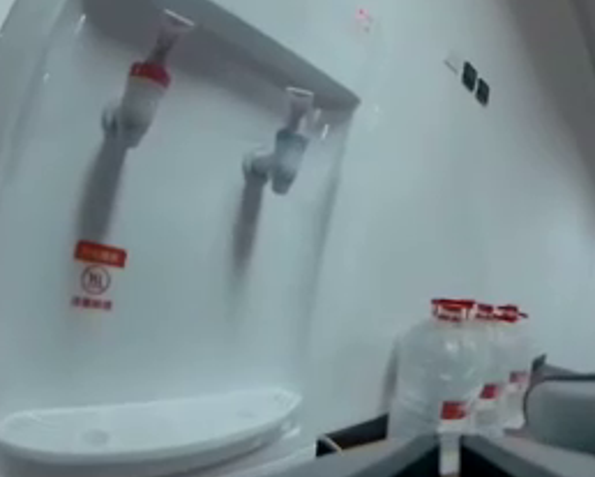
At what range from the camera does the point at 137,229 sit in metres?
0.252

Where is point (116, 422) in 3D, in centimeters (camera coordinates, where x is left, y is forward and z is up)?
(12.9, 22.2, -11.8)

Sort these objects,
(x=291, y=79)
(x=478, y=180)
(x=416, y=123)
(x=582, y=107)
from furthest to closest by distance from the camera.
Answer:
(x=582, y=107)
(x=478, y=180)
(x=416, y=123)
(x=291, y=79)

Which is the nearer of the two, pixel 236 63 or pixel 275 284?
pixel 236 63

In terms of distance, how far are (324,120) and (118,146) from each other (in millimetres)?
173

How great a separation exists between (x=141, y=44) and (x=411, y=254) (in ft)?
3.164

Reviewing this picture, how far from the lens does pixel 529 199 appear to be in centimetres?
160.6

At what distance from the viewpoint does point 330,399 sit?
882 millimetres

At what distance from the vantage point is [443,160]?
1.132 metres

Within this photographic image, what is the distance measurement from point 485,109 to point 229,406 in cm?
148.7

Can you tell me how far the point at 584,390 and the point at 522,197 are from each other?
72.29 inches

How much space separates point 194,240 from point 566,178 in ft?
8.740

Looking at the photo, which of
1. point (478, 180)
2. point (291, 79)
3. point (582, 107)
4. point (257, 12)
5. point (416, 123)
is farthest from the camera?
point (582, 107)

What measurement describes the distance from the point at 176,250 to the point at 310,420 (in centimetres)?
19.6

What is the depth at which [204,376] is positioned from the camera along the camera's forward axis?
28.1 cm

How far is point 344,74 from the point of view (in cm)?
29.8

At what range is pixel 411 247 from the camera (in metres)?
1.055

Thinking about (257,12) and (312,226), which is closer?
(257,12)

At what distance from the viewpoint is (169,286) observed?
10.53 inches

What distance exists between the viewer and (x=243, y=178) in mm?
295

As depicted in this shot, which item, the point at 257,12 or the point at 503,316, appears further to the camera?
the point at 503,316

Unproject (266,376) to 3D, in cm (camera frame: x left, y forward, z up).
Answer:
(3.3, 31.0, -12.3)

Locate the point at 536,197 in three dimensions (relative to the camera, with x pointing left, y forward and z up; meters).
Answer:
(-1.339, 1.663, 0.270)
